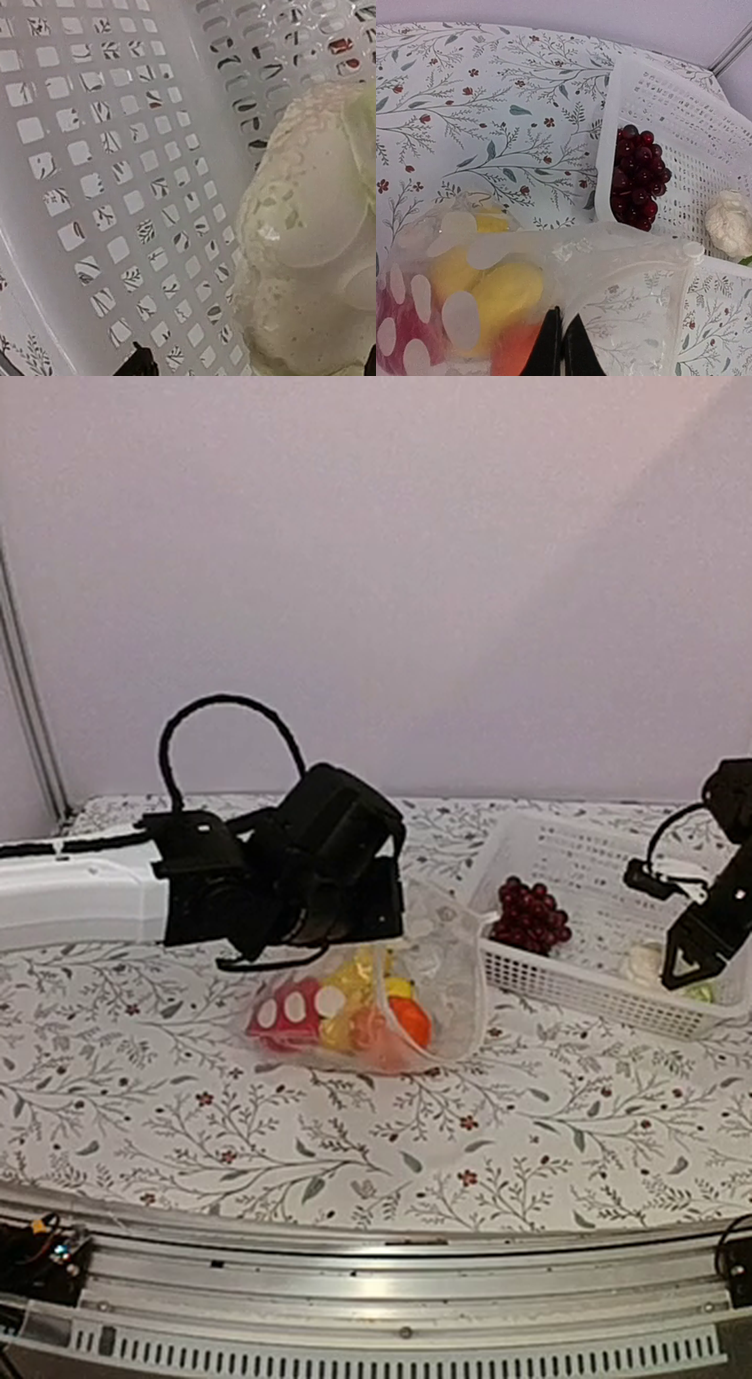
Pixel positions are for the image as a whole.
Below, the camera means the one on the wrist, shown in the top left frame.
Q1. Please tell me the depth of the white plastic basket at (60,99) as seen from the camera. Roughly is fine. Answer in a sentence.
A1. The range from the camera to the white plastic basket at (60,99) is 11 cm.

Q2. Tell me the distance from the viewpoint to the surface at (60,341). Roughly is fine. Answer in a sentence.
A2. The depth of the surface at (60,341) is 10 cm.

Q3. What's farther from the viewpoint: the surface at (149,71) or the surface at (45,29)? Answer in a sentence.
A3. Given the surface at (149,71) and the surface at (45,29), the farther one from the lens is the surface at (149,71).

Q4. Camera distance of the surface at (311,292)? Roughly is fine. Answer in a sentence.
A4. From the viewpoint of this photo, the surface at (311,292) is 10 cm away.

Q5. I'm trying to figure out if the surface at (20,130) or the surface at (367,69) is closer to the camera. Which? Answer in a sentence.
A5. Of the surface at (20,130) and the surface at (367,69), nearest the camera position is the surface at (20,130).

